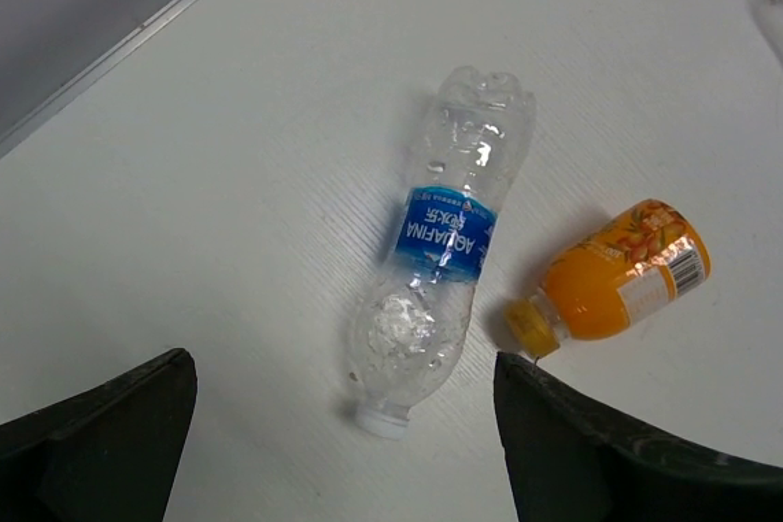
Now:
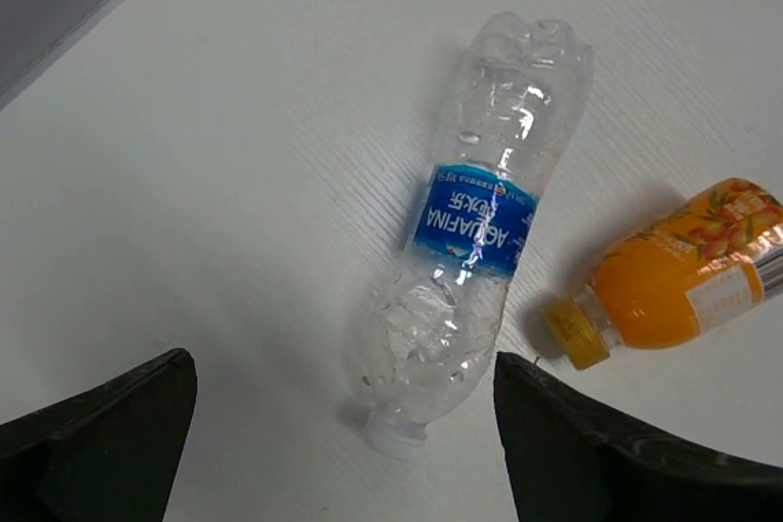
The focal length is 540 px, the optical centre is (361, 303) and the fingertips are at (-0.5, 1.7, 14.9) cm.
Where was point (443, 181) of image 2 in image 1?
[419, 199]
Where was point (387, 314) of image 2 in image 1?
[372, 315]
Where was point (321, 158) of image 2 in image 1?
[311, 183]
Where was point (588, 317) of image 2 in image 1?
[542, 314]
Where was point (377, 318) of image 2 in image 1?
[363, 319]
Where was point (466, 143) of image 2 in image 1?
[434, 171]
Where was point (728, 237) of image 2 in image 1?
[647, 244]
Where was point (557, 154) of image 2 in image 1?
[510, 179]
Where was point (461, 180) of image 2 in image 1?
[434, 198]
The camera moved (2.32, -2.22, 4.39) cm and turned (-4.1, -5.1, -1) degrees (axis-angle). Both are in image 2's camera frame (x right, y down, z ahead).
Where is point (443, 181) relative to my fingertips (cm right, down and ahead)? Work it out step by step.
Match in image 1: (419, 199)
Lens distortion: small
Corrected for the turn = (419, 199) rotated by (4.1, 5.1, 1) degrees = (472, 158)
Parallax in x = 472 − 443 = 29 px
Pixels from centre = 472 − 361 = 111 px
Depth = (focal length × move right − pixels from centre × move ahead) / parallax = (540 × 2.32 − 111 × 4.39) / 29 = (1252.8 − 487.29) / 29 = 765.51 / 29 = 26.4 cm
Right of the camera = (x − centre x) × depth / focal length = (443 − 361) × 26.4 / 540 = 4.0 cm
Down from the camera = (y − centre y) × depth / focal length = (181 − 303) × 26.4 / 540 = -6.0 cm
From the fingertips = (right, down, depth) − fingertips = (4.0, -6.0, 26.4) − (-0.5, 1.7, 14.9) = (4.5, -7.7, 11.5) cm
Between the fingers? no
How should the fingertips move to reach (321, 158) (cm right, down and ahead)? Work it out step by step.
Match in image 1: (311, 183)
Lens distortion: small
Corrected for the turn = (311, 183) rotated by (4.1, 5.1, 1) degrees = (361, 142)
Parallax in x = 361 − 321 = 40 px
Pixels from centre = 361 − 361 = 0 px
Depth = (focal length × move right − pixels from centre × move ahead) / parallax = (540 × 2.32 − 0 × 4.39) / 40 = (1252.8 − 0) / 40 = 1252.8 / 40 = 31.3 cm
Right of the camera = (x − centre x) × depth / focal length = (321 − 361) × 31.3 / 540 = -2.3 cm
Down from the camera = (y − centre y) × depth / focal length = (158 − 303) × 31.3 / 540 = -8.4 cm
From the fingertips = (right, down, depth) − fingertips = (-2.3, -8.4, 31.3) − (-0.5, 1.7, 14.9) = (-1.8, -10.1, 16.4) cm
Between the fingers? no
